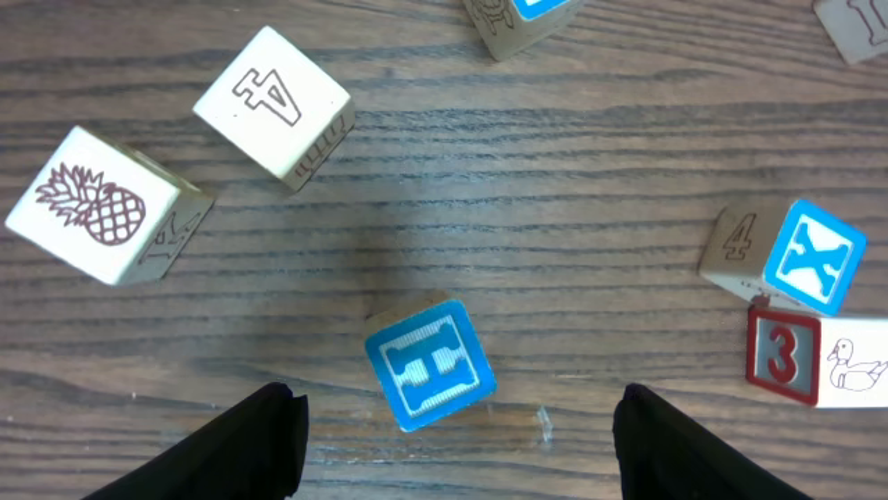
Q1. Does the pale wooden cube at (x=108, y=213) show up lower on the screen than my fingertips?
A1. No

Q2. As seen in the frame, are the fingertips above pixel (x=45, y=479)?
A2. Yes

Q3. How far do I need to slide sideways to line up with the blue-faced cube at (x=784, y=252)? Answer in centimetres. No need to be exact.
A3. 11 centimetres to the right

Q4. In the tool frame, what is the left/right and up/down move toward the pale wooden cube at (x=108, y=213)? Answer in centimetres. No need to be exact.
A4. 8 centimetres to the left and 3 centimetres up

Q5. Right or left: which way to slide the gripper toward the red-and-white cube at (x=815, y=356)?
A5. Right

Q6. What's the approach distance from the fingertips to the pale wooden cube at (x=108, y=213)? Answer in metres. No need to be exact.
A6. Roughly 0.03 metres

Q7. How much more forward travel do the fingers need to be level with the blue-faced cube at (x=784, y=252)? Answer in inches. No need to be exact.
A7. Roughly 2 inches

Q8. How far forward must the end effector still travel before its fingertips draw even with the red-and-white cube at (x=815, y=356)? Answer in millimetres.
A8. Roughly 46 millimetres

